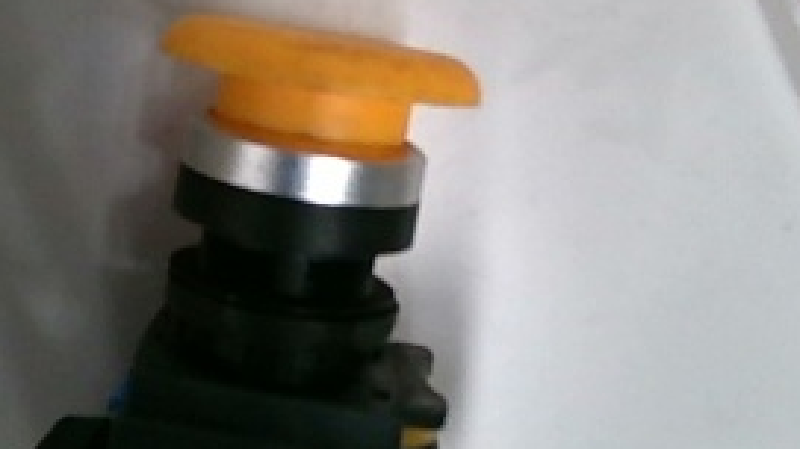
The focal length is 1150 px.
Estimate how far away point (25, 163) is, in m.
0.168
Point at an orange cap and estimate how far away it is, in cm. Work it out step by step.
Pixel: (308, 90)
Edge pixels: (308, 150), (327, 33)
Size in the image = √((327 - 308)² + (150 - 33)²) = 119 px
Physical size ≈ 1.4 cm
Distance from the camera = focal length × physical size / size in the image = 1150 × 1.4 / 119 = 13.5 cm
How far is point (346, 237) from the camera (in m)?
0.136
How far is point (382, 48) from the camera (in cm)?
14.3
